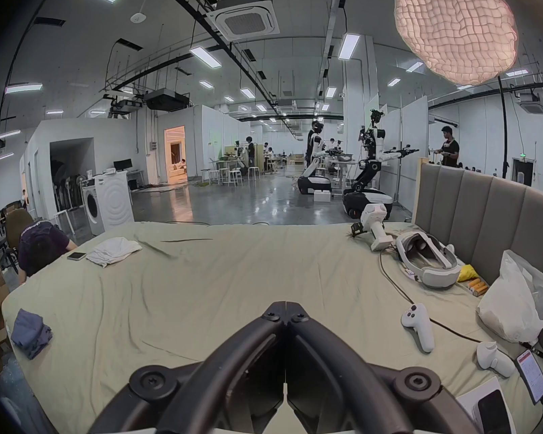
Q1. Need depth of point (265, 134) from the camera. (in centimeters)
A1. 659.3

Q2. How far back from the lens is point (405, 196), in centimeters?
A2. 263.4

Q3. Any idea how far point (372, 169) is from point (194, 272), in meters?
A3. 2.510

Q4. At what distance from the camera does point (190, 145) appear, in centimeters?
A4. 654.5

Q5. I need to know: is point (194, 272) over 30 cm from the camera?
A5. Yep

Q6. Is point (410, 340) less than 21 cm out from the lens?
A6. Nope

